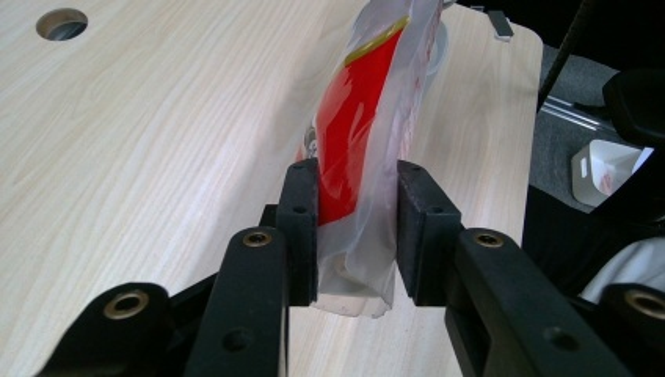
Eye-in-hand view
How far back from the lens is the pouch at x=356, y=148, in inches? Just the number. 3.9
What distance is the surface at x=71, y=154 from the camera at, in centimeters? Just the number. 30.1
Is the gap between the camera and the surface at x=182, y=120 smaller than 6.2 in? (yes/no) No.
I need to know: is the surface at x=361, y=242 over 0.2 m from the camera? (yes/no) No.
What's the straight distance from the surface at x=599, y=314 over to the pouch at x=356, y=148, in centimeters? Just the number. 6.5
